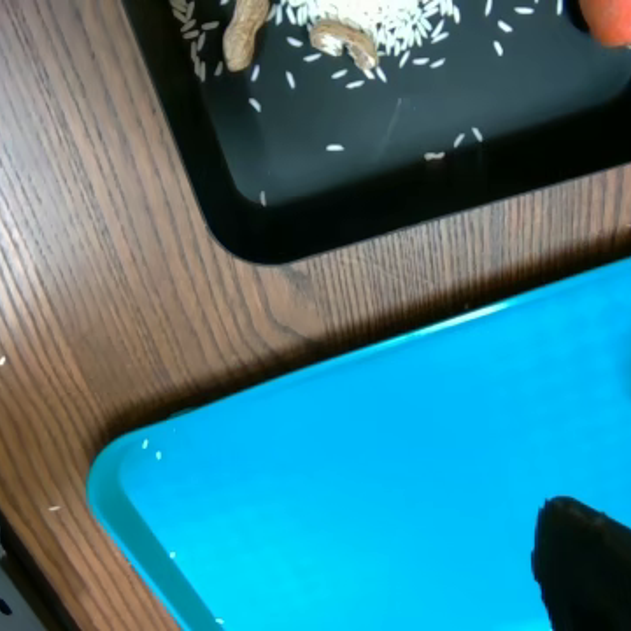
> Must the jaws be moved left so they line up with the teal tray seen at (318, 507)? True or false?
false
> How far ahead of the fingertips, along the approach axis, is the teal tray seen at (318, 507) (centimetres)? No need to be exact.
18 centimetres
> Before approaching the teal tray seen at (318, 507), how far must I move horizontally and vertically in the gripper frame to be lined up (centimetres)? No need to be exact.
right by 3 centimetres / down by 17 centimetres
